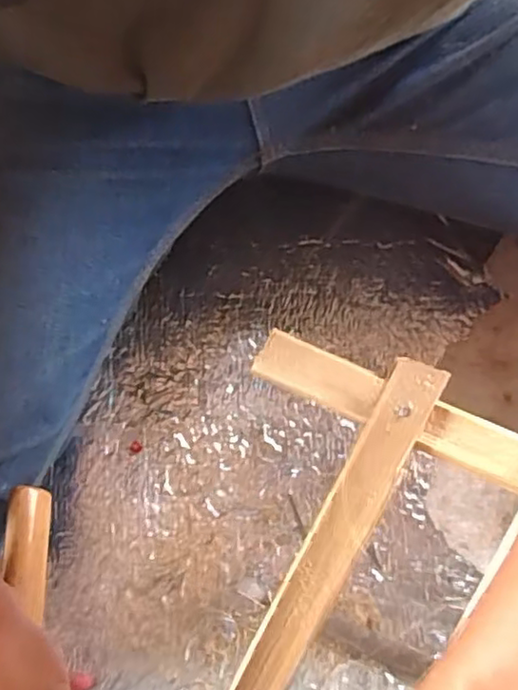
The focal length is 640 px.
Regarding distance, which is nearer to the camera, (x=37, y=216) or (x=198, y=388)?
(x=37, y=216)

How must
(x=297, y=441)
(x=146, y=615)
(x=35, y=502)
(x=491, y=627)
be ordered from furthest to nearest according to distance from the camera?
(x=297, y=441)
(x=146, y=615)
(x=35, y=502)
(x=491, y=627)

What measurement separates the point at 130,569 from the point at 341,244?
28.3cm

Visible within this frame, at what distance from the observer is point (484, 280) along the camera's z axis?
19.99 inches

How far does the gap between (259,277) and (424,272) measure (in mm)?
121

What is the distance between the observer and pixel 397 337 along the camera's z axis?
483 millimetres

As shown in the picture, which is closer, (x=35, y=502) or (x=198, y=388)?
(x=35, y=502)

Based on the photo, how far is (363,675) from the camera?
0.408 m

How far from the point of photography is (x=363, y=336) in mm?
482

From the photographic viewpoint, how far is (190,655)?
1.321 ft

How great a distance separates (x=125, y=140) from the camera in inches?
14.58

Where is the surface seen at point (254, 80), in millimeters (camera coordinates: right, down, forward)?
(-5, -120, 322)

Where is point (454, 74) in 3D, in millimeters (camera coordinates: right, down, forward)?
(106, -146, 401)

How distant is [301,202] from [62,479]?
274mm

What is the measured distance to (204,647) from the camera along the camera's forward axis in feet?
1.329

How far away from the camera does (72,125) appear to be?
0.353m

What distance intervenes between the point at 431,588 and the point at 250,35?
1.133 ft

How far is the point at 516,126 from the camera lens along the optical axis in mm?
402

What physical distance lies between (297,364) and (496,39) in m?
0.212

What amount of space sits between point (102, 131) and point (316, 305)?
199 mm

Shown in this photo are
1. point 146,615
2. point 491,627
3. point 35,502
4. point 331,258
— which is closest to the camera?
point 491,627

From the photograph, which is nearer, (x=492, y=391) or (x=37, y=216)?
(x=37, y=216)

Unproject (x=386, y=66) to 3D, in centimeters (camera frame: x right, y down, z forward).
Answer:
(6.9, -15.3, 40.2)
